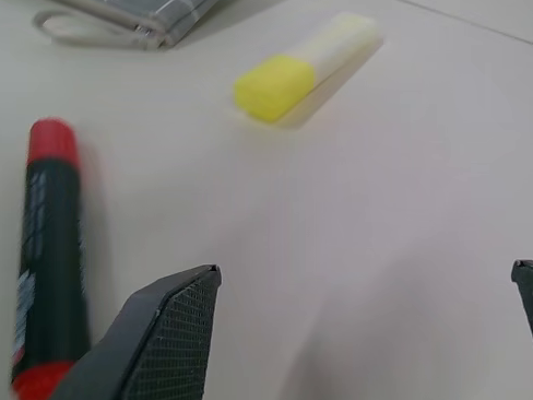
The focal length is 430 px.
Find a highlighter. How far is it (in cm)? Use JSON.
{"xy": [304, 66], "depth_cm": 20.8}
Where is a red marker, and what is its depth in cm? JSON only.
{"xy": [46, 256], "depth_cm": 12.8}
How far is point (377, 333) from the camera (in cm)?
13.7
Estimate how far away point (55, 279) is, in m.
0.125
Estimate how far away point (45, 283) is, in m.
0.122
